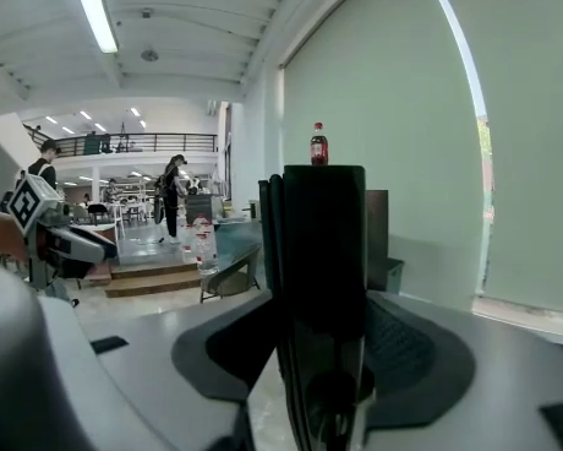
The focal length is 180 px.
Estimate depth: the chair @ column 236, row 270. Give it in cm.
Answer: That's 128.4 cm.
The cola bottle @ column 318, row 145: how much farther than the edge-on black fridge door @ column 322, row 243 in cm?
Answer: About 48.5 cm further away.
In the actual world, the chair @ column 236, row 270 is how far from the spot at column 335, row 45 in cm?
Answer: Roughly 176.7 cm.
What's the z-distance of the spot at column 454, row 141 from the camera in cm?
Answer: It's 47.8 cm away.
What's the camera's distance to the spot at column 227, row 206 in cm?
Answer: It's roughly 414.3 cm from the lens.
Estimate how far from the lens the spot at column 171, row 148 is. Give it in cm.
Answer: Somewhere near 658.9 cm.
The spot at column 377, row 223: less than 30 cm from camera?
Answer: no
